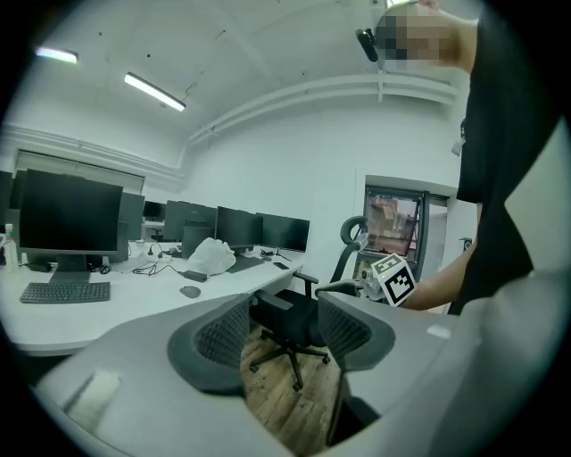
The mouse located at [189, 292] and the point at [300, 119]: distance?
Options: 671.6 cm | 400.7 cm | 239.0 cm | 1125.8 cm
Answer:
239.0 cm
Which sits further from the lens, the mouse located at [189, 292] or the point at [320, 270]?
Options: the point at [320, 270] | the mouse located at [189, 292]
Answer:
the point at [320, 270]
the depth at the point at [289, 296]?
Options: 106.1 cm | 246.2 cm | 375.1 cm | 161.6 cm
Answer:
106.1 cm
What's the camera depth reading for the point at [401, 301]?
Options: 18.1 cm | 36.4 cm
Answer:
18.1 cm
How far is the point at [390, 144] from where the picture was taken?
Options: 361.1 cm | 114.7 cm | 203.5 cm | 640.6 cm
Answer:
114.7 cm
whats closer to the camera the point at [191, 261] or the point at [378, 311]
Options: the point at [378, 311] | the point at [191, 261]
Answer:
the point at [378, 311]
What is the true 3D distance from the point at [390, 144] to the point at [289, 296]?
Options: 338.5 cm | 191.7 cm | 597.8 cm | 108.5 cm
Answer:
191.7 cm
